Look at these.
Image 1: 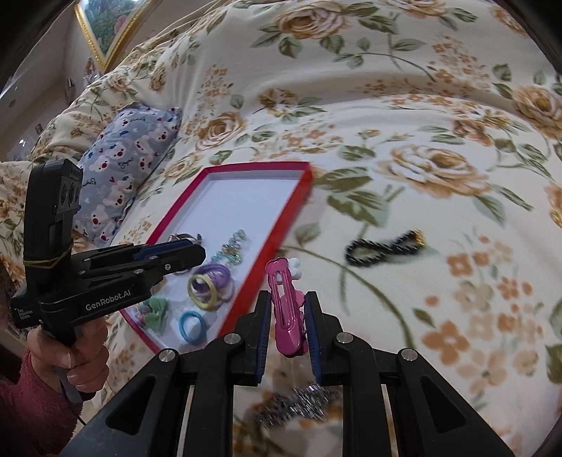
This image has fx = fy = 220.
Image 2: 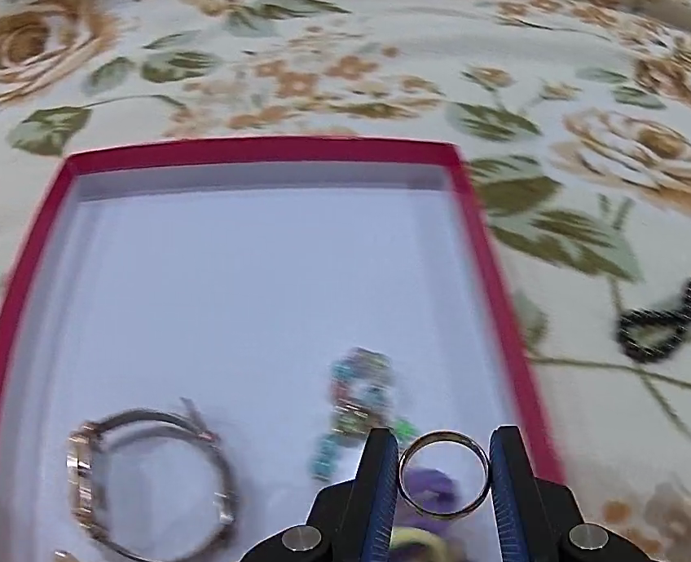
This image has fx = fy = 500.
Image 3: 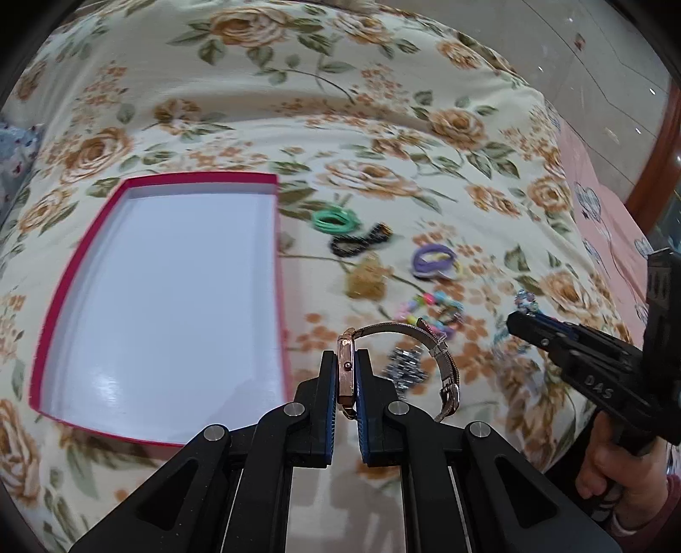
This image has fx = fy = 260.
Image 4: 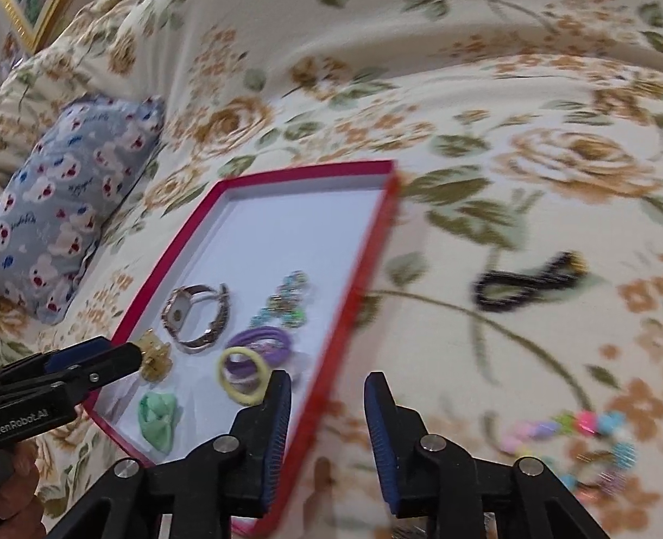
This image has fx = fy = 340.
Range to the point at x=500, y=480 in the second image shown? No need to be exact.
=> ~96 mm.
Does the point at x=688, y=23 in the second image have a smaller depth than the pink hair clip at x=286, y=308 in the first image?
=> No.
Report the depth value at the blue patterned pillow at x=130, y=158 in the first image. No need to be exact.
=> ~526 mm.
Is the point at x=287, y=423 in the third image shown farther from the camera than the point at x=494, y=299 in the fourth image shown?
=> No.
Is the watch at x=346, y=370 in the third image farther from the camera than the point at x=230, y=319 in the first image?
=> No.
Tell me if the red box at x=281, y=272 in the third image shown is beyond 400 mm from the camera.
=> No.
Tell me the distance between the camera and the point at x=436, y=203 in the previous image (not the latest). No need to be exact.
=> ~364 mm.
